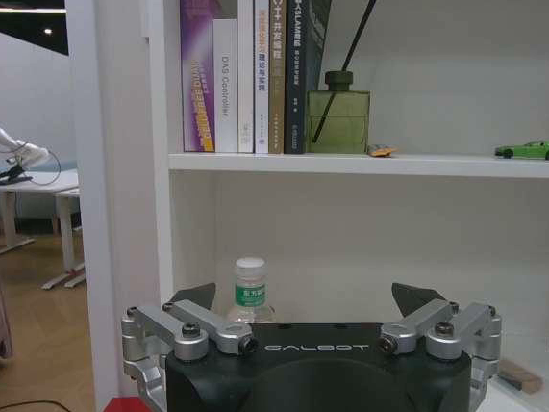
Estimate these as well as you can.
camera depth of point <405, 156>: 524 mm
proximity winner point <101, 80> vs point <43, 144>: point <101, 80>
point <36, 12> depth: 4646 mm
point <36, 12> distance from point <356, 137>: 5559 mm
